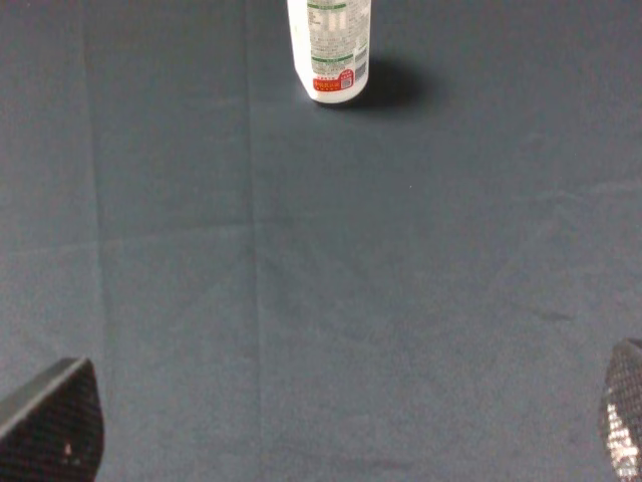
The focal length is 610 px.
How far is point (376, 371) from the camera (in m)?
0.365
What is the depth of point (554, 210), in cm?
40.9
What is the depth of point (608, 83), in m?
0.450
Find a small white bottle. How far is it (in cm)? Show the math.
Position in the image: (328, 29)
Endpoints: (293, 51), (368, 51)
Size in pixels = 368 - 293 = 75 px
Actual size ≈ 5.3 cm
Distance from the camera = focal length * actual size / size in pixels = 610 * 5.3 / 75 = 43.1 cm
